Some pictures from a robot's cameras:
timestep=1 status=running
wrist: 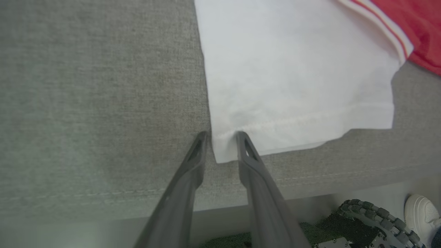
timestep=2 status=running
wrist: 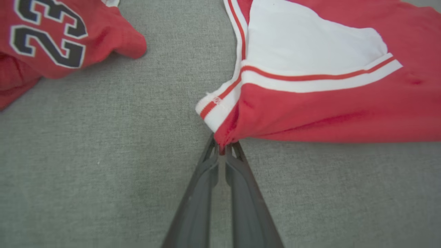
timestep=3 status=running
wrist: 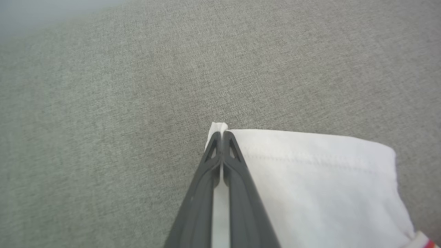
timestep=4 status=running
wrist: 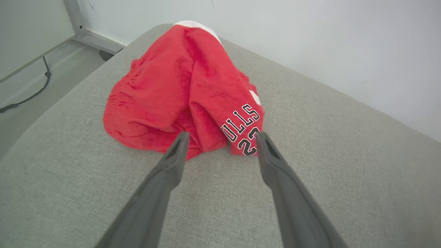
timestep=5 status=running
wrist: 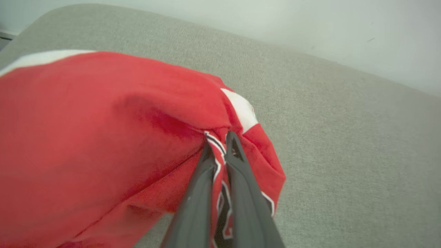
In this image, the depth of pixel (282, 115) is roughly 7.5 in.
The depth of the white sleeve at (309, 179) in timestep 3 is 3.7 in.
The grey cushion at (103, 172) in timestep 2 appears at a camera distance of 4.0 in.
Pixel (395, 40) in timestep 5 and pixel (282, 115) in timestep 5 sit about 17.2 in from each other.
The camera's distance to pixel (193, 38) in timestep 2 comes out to 5.5 in.
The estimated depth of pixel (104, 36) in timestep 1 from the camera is 2.9 in.
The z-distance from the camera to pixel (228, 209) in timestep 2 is 4.0 in.
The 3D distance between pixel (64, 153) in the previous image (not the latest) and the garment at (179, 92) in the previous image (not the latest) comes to 6.2 in.
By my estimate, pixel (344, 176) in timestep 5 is 6.6 in from the camera.
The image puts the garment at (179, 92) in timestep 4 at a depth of 6.9 in.
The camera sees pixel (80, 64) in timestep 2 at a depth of 3.9 in.
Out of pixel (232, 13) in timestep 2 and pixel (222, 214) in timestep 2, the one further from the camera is pixel (232, 13) in timestep 2.
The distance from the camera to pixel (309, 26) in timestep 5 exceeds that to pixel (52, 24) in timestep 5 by 5.5 in.
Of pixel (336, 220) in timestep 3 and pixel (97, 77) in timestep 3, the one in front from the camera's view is pixel (336, 220) in timestep 3.
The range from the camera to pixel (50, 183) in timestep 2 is 3.8 in.
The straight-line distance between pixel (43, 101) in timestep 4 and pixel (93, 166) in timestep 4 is 25.6 in.
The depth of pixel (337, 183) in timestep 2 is 4.4 in.
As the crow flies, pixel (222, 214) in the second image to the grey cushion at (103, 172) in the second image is 3.0 in.
